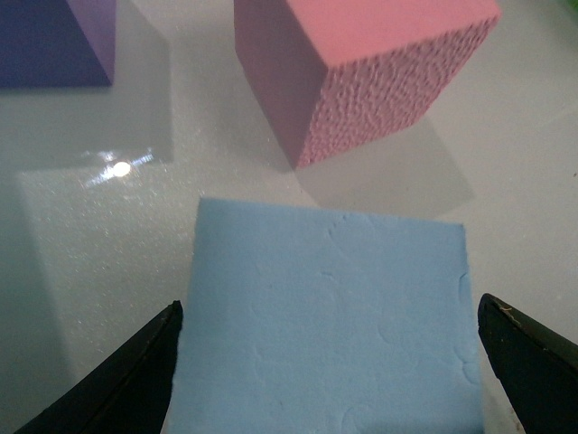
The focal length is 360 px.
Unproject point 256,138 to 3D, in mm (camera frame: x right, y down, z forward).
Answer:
(-14, -36, 155)

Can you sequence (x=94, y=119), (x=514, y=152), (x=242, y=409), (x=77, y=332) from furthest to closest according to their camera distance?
(x=514, y=152)
(x=94, y=119)
(x=77, y=332)
(x=242, y=409)

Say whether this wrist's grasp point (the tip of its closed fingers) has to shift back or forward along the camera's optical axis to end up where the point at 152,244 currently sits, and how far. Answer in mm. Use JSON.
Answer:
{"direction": "forward", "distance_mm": 34}

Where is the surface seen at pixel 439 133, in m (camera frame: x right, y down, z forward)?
(0.071, -0.042, 0.168)

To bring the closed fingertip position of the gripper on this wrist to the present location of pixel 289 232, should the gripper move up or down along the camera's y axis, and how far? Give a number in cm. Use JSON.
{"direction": "up", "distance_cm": 1.9}

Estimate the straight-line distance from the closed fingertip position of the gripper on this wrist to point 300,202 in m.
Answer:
0.06

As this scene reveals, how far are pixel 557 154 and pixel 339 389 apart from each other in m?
0.17

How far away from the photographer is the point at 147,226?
13.8 centimetres

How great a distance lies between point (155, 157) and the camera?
14.7 cm

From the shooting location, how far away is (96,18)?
5.26 inches

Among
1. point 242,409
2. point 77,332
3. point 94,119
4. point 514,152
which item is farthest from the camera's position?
point 514,152

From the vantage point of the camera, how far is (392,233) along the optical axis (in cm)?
8.0

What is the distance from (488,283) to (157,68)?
0.17m

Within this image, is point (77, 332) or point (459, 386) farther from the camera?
point (77, 332)

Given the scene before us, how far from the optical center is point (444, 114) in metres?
0.17

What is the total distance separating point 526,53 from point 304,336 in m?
0.21

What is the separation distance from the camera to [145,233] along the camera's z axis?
0.449 ft

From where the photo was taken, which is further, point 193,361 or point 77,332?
point 77,332

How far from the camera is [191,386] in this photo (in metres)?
0.07

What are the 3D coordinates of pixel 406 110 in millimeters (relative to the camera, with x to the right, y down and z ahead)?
(46, -43, 140)

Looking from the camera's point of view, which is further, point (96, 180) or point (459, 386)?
point (96, 180)

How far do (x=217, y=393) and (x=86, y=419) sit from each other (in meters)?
0.02

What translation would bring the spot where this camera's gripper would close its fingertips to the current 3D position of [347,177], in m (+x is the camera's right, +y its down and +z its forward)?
(0.016, -0.041, 0.053)

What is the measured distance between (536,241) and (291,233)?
0.449ft

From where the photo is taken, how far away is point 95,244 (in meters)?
0.13

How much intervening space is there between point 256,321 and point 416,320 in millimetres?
33

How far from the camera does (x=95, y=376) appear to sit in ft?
0.23
